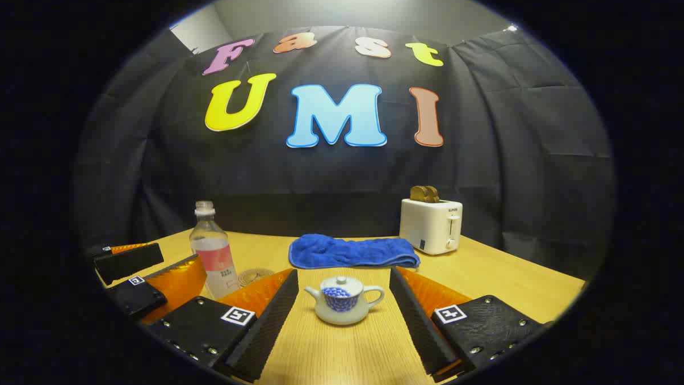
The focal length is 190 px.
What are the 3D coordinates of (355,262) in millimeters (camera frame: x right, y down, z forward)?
(31, 188, 404)

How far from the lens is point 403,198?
686mm

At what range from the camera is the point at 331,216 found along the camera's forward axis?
0.663m

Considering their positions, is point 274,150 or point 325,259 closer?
point 325,259

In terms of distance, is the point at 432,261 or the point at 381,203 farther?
the point at 381,203

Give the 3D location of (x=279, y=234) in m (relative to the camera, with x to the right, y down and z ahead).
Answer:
(-0.239, 0.184, 0.652)

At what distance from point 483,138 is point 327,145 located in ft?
2.335

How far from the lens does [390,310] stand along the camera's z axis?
0.737 ft

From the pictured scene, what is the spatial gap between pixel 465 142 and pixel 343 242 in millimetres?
755

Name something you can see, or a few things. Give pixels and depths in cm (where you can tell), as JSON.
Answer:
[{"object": "bench", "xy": [490, 273]}, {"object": "teapot", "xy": [343, 305], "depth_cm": 19.3}]

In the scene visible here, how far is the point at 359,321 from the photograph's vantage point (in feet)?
0.667

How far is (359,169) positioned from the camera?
666 mm

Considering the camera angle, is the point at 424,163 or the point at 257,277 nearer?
the point at 257,277

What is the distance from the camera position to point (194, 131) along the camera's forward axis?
0.536 metres

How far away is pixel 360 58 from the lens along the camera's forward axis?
0.706 meters

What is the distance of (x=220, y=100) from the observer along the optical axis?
1.849 ft

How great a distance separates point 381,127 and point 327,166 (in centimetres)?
28.3

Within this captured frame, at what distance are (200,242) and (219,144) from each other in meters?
0.607
